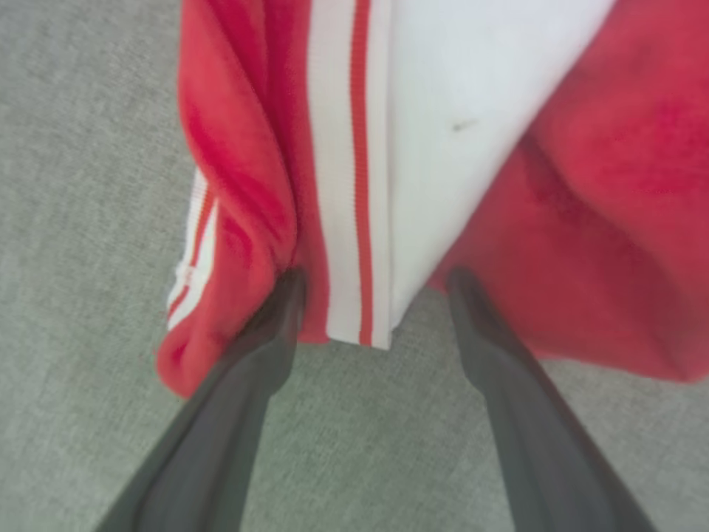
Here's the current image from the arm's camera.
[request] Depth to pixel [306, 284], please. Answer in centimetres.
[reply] 9.8 cm.
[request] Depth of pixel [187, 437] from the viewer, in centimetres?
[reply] 6.4 cm.
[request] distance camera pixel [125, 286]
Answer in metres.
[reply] 0.110 m.
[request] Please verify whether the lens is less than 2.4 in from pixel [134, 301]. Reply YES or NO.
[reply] NO.
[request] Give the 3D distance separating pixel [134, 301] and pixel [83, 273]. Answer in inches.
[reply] 0.7 in.
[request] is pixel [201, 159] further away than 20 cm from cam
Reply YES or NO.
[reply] NO.
